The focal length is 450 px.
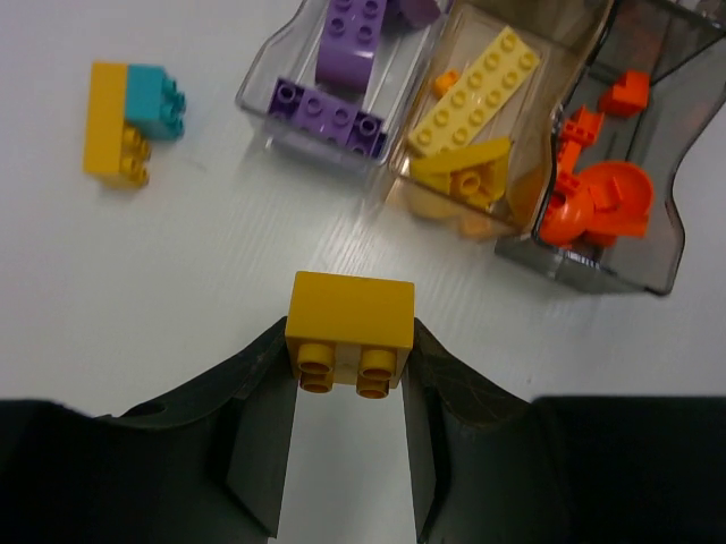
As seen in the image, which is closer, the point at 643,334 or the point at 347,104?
the point at 347,104

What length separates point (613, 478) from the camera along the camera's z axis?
3.0 centimetres

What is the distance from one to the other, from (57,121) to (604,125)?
1.150 ft

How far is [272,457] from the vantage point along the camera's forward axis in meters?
0.104

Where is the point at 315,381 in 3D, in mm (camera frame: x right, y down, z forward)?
(-14, 29, 123)

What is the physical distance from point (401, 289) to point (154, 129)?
21.0cm

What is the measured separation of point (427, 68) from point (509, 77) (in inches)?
2.45

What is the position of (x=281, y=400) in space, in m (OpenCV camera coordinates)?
(-0.022, 0.032, 0.114)

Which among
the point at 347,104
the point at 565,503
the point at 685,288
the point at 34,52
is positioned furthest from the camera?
the point at 685,288

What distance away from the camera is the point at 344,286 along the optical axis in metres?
0.114

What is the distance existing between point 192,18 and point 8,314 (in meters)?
0.210

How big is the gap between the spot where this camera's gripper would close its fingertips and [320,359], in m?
0.041

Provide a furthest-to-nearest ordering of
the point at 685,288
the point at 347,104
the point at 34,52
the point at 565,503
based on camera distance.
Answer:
1. the point at 685,288
2. the point at 34,52
3. the point at 347,104
4. the point at 565,503

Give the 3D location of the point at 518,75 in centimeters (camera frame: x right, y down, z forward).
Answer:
(9.5, -12.6, 27.3)

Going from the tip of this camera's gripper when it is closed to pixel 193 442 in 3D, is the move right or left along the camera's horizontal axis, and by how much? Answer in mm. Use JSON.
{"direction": "left", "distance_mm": 17}

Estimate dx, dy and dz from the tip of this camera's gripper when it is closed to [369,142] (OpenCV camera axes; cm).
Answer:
(0.8, -9.3, 10.1)

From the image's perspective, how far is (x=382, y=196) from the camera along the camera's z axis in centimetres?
27.4

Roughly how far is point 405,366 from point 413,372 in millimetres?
14

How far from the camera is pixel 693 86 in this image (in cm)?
27.3

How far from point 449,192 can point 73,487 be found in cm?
24.7

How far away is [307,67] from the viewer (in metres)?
0.283

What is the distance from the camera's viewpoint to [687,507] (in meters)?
0.029

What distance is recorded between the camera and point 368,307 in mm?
112

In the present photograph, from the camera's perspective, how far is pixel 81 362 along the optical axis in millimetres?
252

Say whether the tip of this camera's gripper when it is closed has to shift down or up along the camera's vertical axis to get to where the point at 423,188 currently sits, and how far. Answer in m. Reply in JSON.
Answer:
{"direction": "up", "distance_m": 0.060}

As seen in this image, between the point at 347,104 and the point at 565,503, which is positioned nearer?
the point at 565,503
